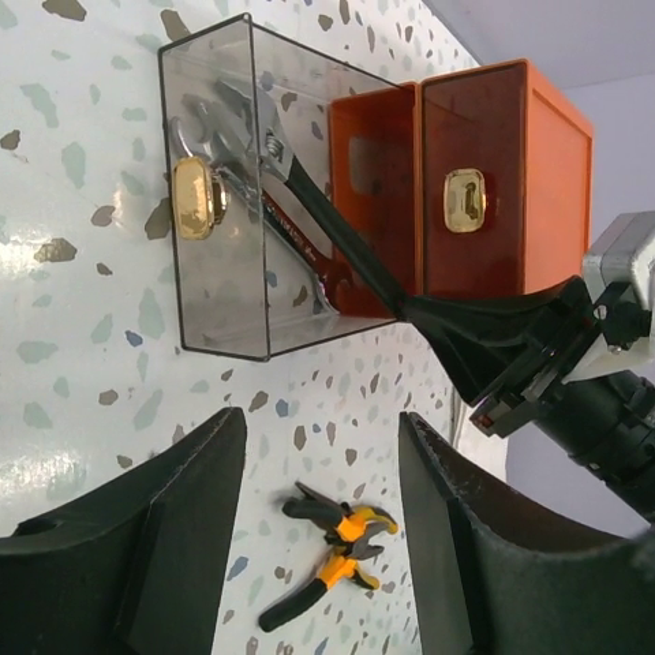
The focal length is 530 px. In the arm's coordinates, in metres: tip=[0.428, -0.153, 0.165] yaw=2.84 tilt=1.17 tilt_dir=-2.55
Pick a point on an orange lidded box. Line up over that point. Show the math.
Orange lidded box: pixel (505, 164)
Where the gripper would land: (41, 377)
Gap right in the image: about 0.213 m
Gap up in the image: about 0.121 m
Image right, in the arm's axes = (cos(yaw), sin(yaw)) = (cos(2.84), sin(2.84)) = (-0.955, 0.297)
Image up, in the arm's axes = (-sin(yaw), cos(yaw)) = (-0.297, -0.955)
Move = gap right * image right + gap up * image up = 0.213 * (-0.955, 0.297) + 0.121 * (-0.297, -0.955) = (-0.239, -0.052) m
New position = tip + move = (0.428, -0.153) + (-0.239, -0.052) = (0.189, -0.205) m
Length of the move = sqrt((-0.239)^2 + (-0.052)^2) = 0.245 m
Already lined up (within 0.02 m)? 0.245 >= 0.02, so no
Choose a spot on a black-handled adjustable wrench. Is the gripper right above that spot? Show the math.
Black-handled adjustable wrench: pixel (314, 205)
Where the gripper would land: (41, 377)
Gap right in the image: about 0.140 m
Gap up in the image: about 0.094 m
Image right, in the arm's axes = (cos(yaw), sin(yaw)) = (cos(2.84), sin(2.84)) = (-0.955, 0.297)
Image up, in the arm's axes = (-sin(yaw), cos(yaw)) = (-0.297, -0.955)
Move = gap right * image right + gap up * image up = 0.140 * (-0.955, 0.297) + 0.094 * (-0.297, -0.955) = (-0.162, -0.048) m
New position = tip + move = (0.428, -0.153) + (-0.162, -0.048) = (0.266, -0.201) m
Length of the move = sqrt((-0.162)^2 + (-0.048)^2) = 0.169 m
Lined up (within 0.02 m)? 0.169 >= 0.02, so no
